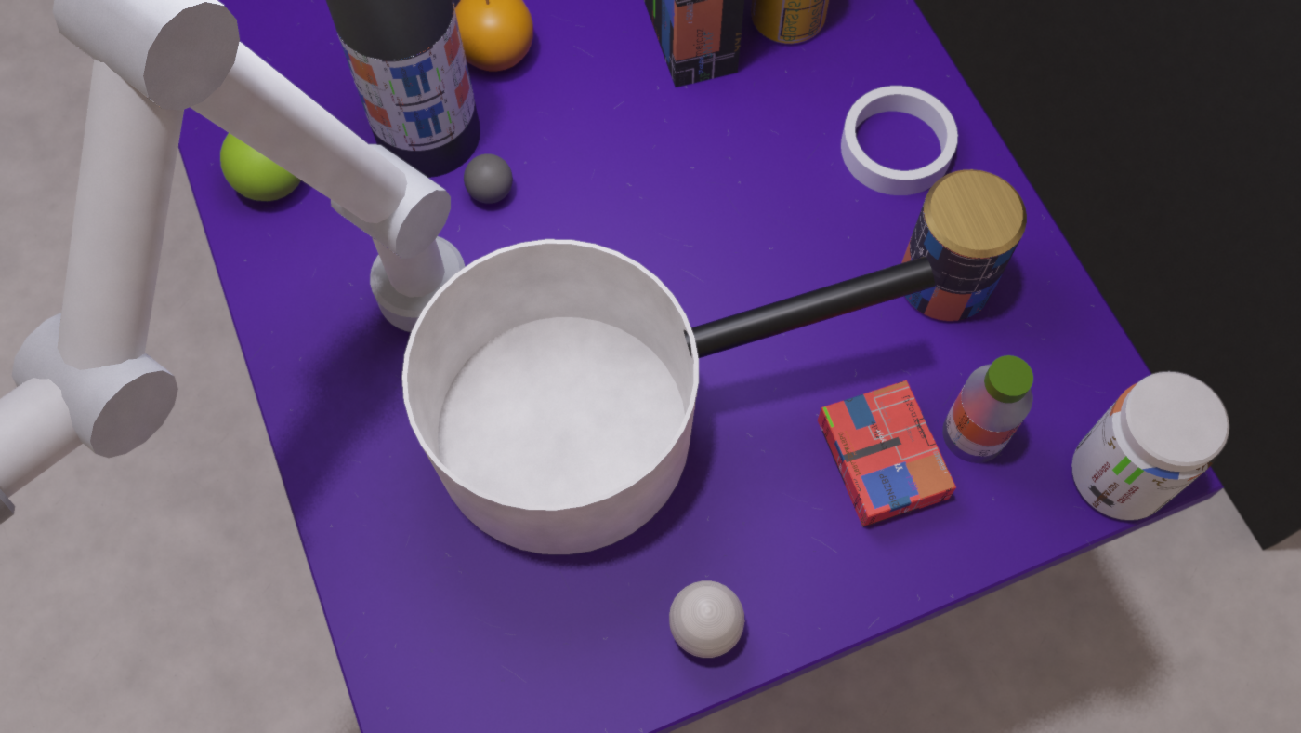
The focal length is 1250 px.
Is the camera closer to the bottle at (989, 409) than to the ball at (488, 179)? yes
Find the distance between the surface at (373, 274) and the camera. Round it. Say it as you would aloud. thirty-eight inches
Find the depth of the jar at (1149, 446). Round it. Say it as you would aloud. thirty-two inches
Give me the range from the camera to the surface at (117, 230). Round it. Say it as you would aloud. twenty-four inches
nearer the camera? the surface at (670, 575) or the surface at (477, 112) the surface at (670, 575)
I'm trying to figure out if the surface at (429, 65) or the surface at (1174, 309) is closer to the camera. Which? the surface at (429, 65)
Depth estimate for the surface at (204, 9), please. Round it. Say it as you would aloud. twenty-three inches
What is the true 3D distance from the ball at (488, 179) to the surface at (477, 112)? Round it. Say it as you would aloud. three inches
